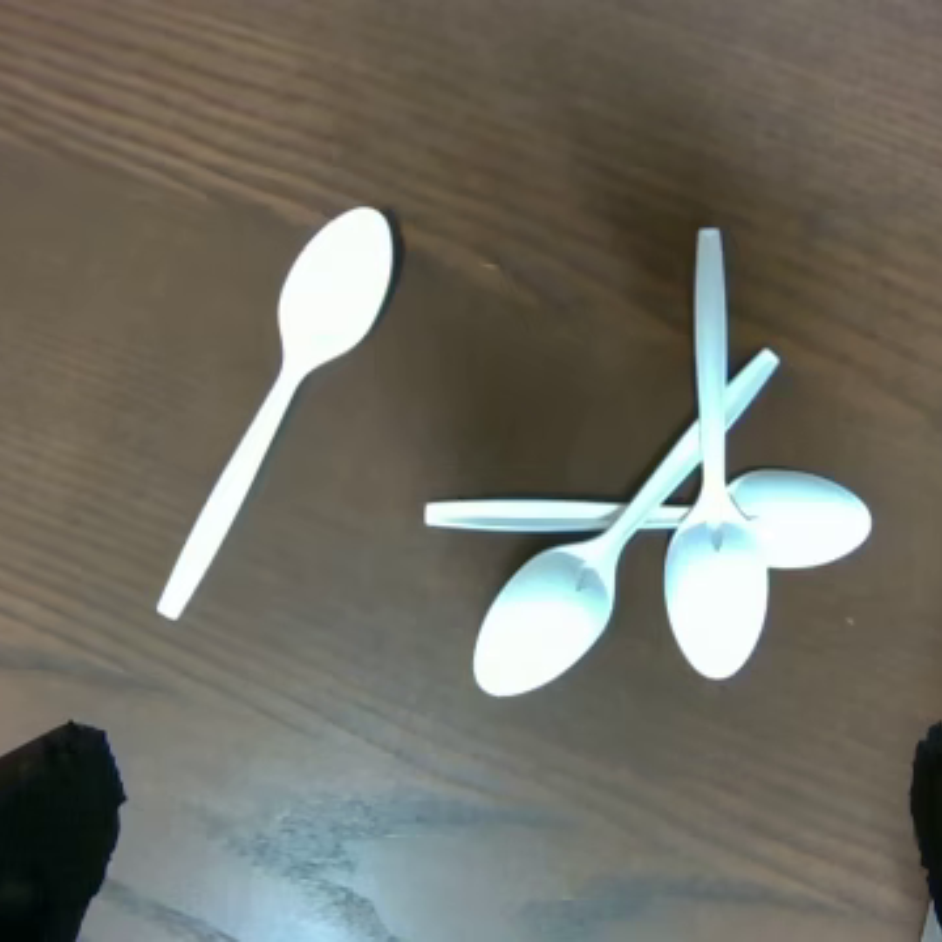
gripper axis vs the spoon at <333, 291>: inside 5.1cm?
No
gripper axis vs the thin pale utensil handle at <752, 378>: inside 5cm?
No
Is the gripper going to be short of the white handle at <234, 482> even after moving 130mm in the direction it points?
Yes
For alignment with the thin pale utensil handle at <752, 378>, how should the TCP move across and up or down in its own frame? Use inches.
3.8in to the right, then 1.6in down
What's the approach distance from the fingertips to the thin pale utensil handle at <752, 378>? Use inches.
~9.5in
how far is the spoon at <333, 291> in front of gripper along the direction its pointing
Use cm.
~24.9cm
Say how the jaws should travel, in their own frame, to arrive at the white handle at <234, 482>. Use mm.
102mm to the left, then 72mm down, then 213mm forward
